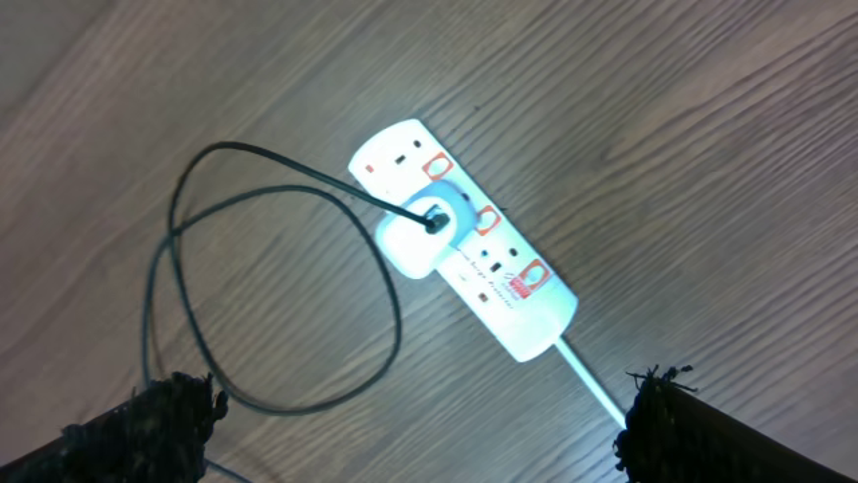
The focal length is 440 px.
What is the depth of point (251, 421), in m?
0.39
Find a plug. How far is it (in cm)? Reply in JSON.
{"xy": [416, 246], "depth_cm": 30.2}
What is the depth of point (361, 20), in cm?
35.0
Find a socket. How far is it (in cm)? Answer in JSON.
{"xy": [504, 281], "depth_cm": 32.5}
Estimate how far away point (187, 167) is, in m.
0.38
